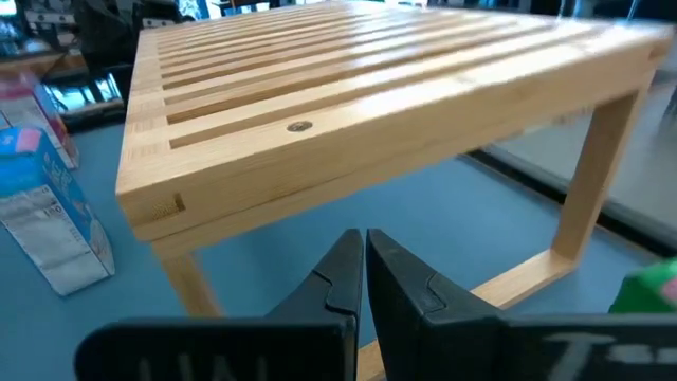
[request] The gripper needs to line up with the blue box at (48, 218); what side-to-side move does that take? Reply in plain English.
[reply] 225 mm to the left, approximately.
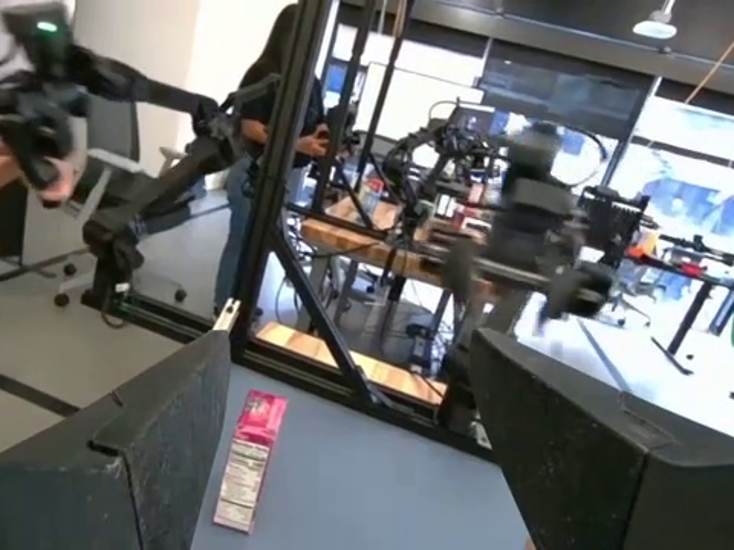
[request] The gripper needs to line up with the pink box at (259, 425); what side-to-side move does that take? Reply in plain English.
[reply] 64 mm to the left, approximately.
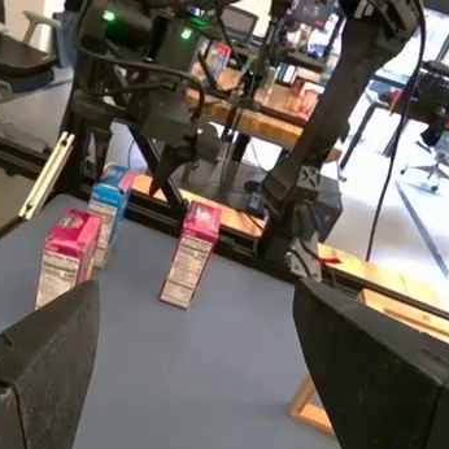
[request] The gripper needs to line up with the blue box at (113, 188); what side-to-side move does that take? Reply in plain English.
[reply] 77 mm to the left, approximately.
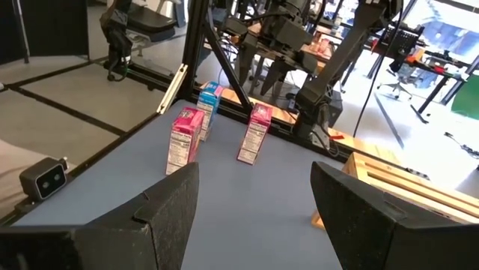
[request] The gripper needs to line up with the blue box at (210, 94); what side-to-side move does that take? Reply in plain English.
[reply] 70 mm to the left, approximately.
